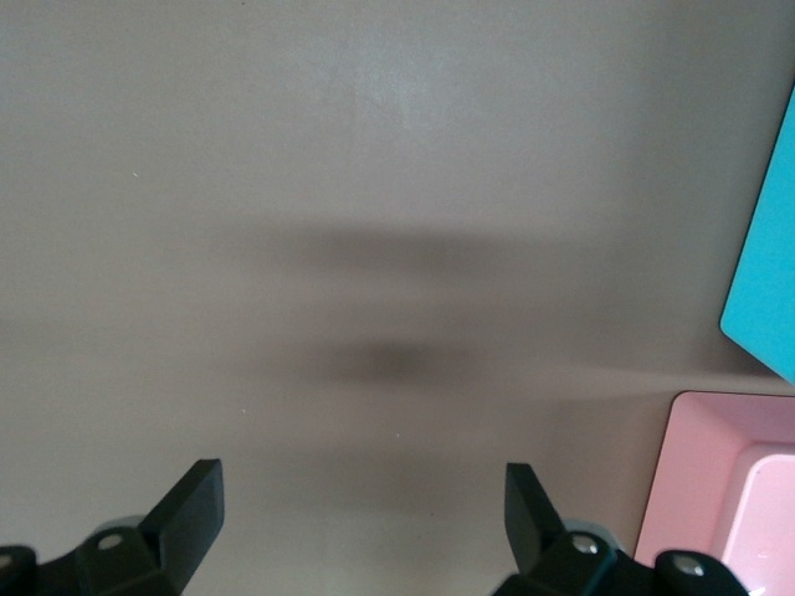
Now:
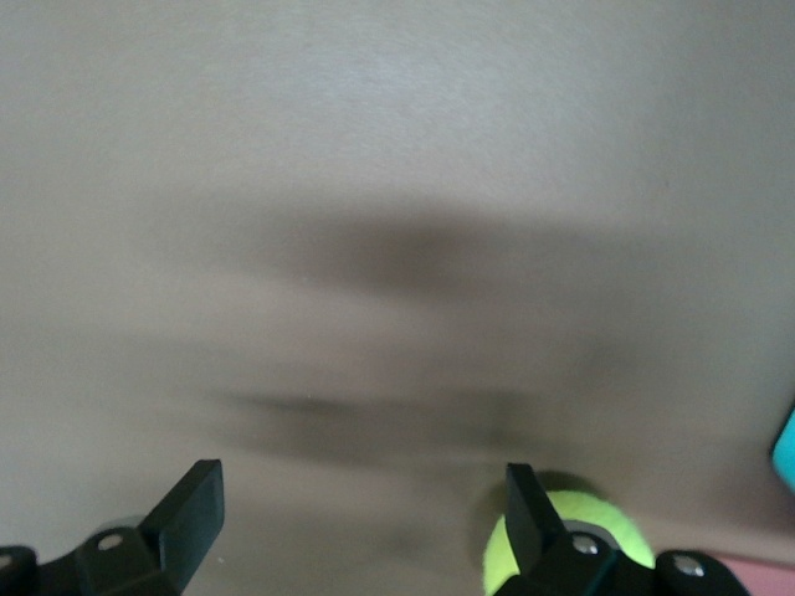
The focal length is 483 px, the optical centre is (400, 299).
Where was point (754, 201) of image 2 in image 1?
[687, 184]
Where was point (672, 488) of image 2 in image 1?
[666, 353]
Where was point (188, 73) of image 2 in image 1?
[381, 150]
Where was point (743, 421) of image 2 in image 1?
[700, 307]
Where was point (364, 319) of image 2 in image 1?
[482, 274]
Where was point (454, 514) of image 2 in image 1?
[540, 387]
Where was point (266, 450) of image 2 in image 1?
[427, 361]
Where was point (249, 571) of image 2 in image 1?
[417, 443]
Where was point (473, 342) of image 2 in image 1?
[544, 279]
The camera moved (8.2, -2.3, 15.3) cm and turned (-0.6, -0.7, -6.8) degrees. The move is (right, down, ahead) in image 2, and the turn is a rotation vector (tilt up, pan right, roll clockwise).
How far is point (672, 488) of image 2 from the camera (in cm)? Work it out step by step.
In image 1: (666, 353)
Lens distortion: small
With the camera's turn undone = (666, 353) rotated by (0.6, 0.7, 6.8) degrees = (665, 380)
Parallax in y = 380 - 488 = -108 px
Pixels from centre = 380 - 299 = 81 px
Depth = (focal length * move down - pixels from centre * move ahead) / parallax = (483 * (-2.3) - 81 * 15.3) / (-108) = (-1110.9 - 1239.3) / (-108) = -2350.2 / (-108) = 21.8 cm
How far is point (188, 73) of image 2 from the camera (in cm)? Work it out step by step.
In image 1: (381, 150)
Lens distortion: small
With the camera's turn undone = (381, 150) rotated by (0.6, 0.7, 6.8) degrees = (405, 144)
Parallax in x = 405 - 188 = 217 px
Pixels from centre = 405 - 400 = 5 px
Depth = (focal length * move right - pixels from centre * move ahead) / parallax = (483 * 8.2 - 5 * 15.3) / 217 = (3960.6 - 76.5) / 217 = 3884.1 / 217 = 17.9 cm
